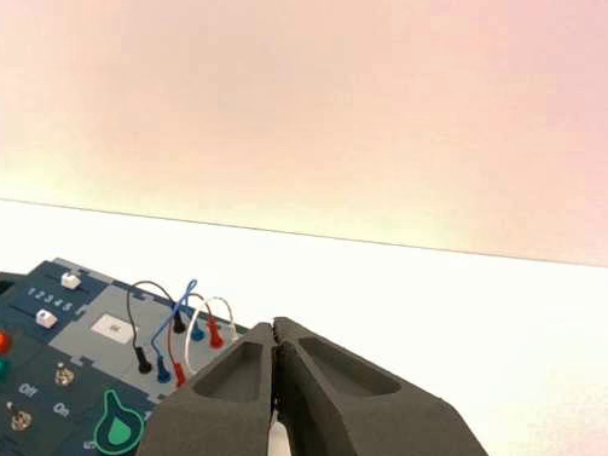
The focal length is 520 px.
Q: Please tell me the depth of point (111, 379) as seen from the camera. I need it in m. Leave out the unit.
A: 0.468
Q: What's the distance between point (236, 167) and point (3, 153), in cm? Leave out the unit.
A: 41.8
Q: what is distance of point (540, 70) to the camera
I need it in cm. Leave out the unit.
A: 57.9
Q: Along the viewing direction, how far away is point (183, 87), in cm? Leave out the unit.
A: 67.4
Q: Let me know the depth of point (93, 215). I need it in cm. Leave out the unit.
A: 82.4
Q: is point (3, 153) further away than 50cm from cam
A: yes
